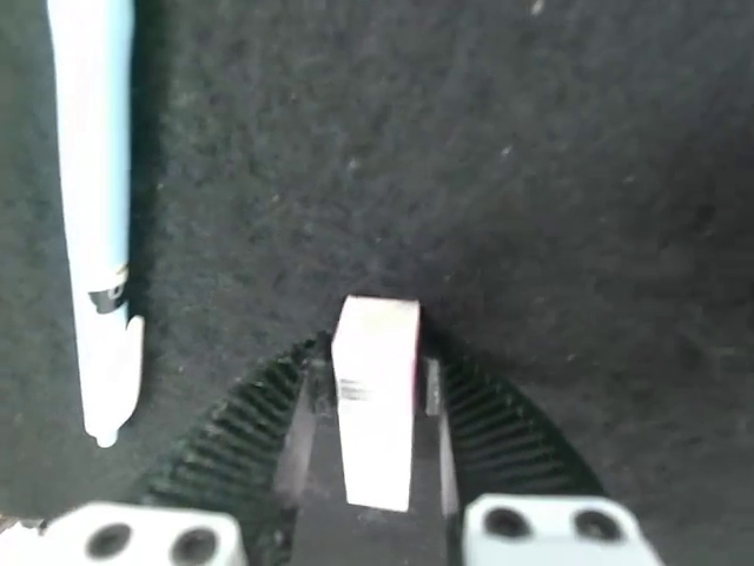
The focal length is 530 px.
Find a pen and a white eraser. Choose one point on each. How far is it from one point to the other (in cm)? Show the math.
Pen: at (97, 212), depth ≈ 10.9 cm
White eraser: at (374, 395), depth ≈ 12.1 cm
Gap across the image ≈ 6.9 cm
Depth gap = 12.1 - 10.9 = 1.2 cm
Distance = √(gap across the image² + depth gap²) = √(6.9² + 1.2²) = 7.0 cm
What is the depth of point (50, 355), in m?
0.155
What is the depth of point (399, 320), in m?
0.116
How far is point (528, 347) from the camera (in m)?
0.115
